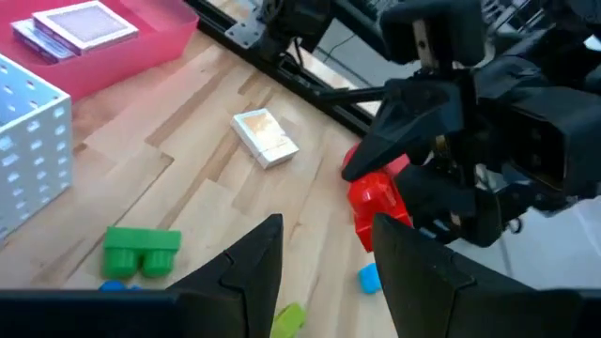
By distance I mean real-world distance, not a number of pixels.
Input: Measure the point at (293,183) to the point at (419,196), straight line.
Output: roughly 26.0 cm
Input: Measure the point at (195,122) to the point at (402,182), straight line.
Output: roughly 31.1 cm
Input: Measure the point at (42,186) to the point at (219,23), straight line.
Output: roughly 44.5 cm
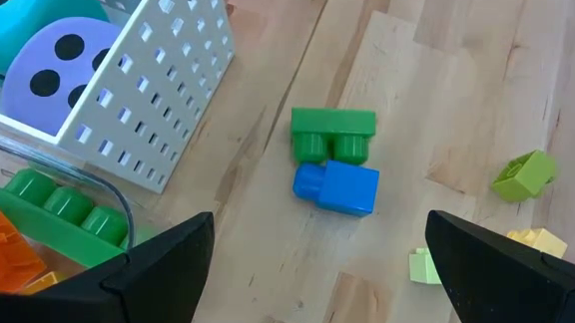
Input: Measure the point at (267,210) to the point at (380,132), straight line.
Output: roughly 11.6 cm
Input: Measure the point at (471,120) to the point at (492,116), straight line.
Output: roughly 2.0 cm
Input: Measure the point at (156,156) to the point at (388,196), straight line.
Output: roughly 17.8 cm
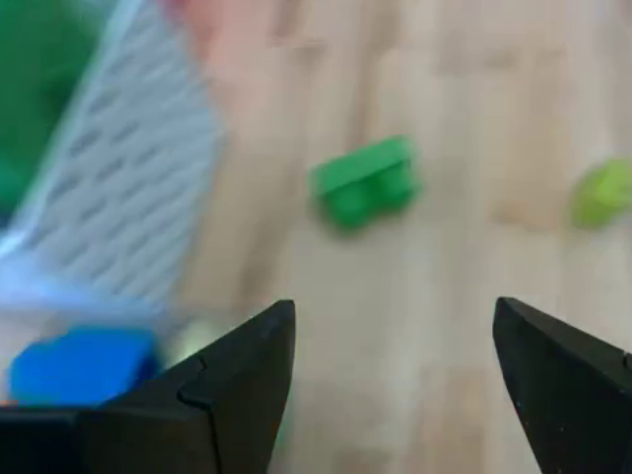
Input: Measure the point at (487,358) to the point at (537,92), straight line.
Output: roughly 19.9 cm
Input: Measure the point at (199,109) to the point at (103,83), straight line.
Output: roughly 8.5 cm
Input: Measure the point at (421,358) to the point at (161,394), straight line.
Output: roughly 20.1 cm
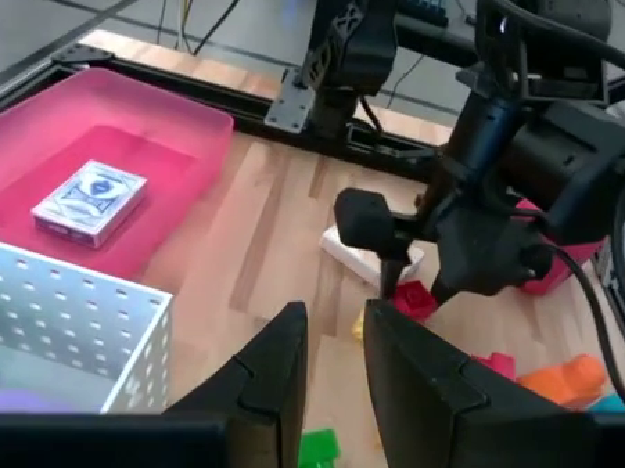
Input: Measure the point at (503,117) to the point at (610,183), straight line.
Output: roughly 7.7 cm
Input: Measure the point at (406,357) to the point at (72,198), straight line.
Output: roughly 42.4 cm
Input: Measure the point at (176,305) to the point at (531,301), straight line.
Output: roughly 37.2 cm
